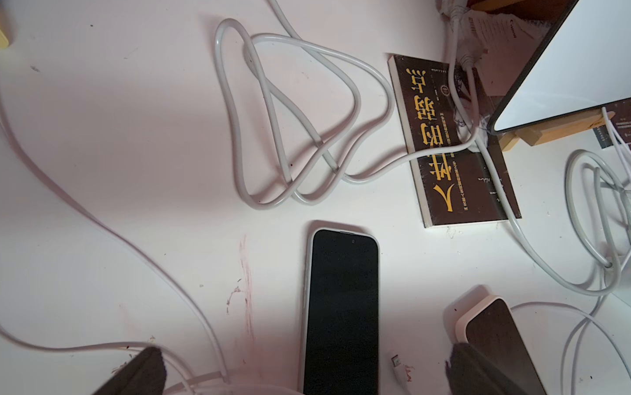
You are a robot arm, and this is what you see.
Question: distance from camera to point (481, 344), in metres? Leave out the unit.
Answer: 0.305

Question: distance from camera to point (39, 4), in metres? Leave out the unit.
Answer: 0.248

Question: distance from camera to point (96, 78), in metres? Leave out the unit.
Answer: 0.251

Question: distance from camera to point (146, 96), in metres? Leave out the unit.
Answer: 0.262

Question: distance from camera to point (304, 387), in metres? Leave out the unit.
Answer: 0.240

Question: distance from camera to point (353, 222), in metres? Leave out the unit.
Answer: 0.306

